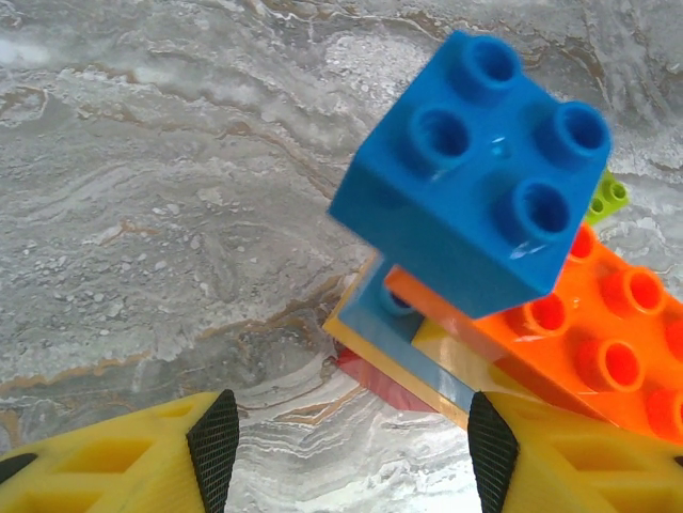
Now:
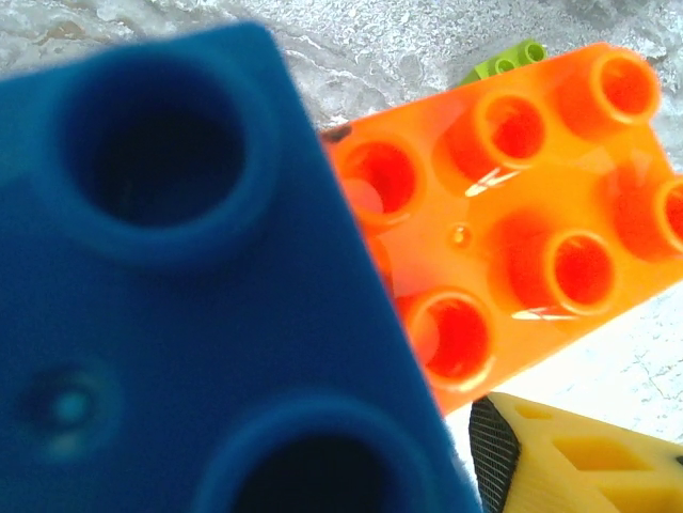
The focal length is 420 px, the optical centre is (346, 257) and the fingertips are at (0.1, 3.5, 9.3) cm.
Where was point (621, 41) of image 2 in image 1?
[663, 147]
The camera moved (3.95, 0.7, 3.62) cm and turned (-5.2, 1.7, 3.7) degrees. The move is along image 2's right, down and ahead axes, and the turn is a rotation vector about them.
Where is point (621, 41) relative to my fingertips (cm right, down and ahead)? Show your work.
Same point in image 1: (663, 147)
Lens distortion: small
Without the rotation = (663, 147) rotated by (5.2, -1.7, -3.7) degrees = (644, 88)
Disparity in y = 88 - 41 = 47 px
Pixels from centre = 88 - 257 = -169 px
Depth = (focal length * move down - pixels from centre * move ahead) / disparity = (420 * 0.7 - (-169) * 3.62) / 47 = (294 - (-611.78)) / 47 = 905.78 / 47 = 19.3 cm
Right of the camera: about 12.8 cm
Down from the camera: about -10.1 cm
Offset = (right, down, depth) - fingertips = (12.8, -10.1, 19.3) - (0.1, 3.5, 9.3) = (12.7, -13.6, 10.0) cm
Would closing now pinch that exact spot? no
